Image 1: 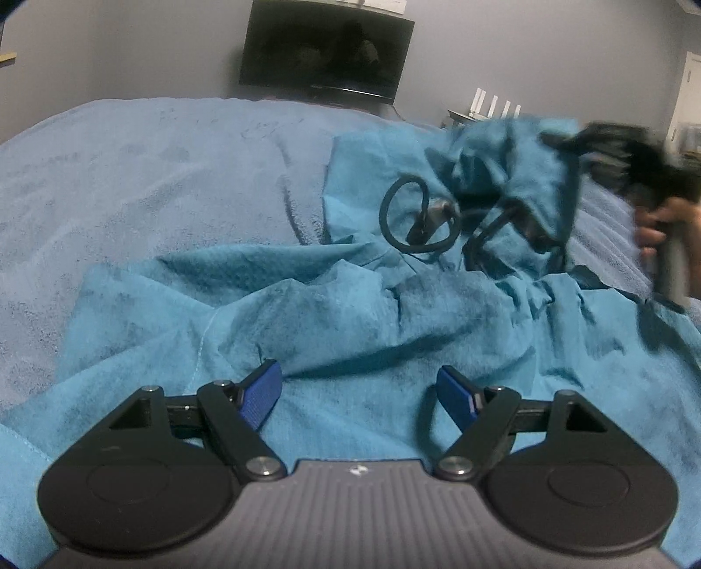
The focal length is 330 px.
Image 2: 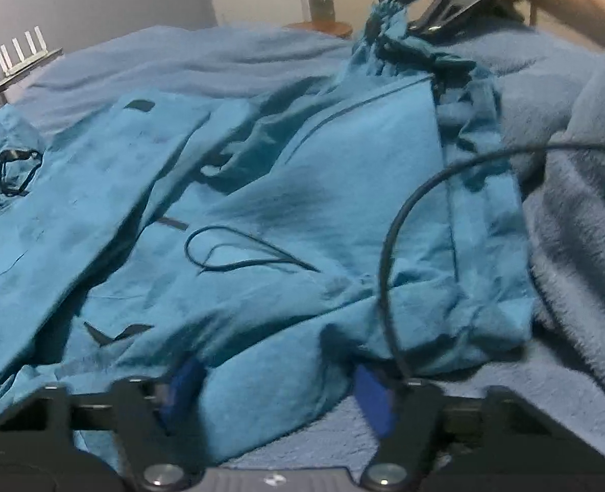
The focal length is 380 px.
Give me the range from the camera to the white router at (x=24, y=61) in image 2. around 1498 mm
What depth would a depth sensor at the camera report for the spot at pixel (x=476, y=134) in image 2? around 218 mm
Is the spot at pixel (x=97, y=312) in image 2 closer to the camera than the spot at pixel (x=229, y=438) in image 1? no
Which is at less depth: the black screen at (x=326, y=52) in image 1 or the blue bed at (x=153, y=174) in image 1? the blue bed
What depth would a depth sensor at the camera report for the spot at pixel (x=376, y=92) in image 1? around 1434 mm
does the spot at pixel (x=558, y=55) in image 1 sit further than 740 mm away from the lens yes
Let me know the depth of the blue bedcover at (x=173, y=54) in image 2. around 773 mm
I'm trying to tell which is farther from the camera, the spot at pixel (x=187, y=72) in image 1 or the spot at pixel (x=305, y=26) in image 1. the spot at pixel (x=187, y=72) in image 1
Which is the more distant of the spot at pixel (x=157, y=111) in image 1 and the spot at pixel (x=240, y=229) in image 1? the spot at pixel (x=157, y=111) in image 1
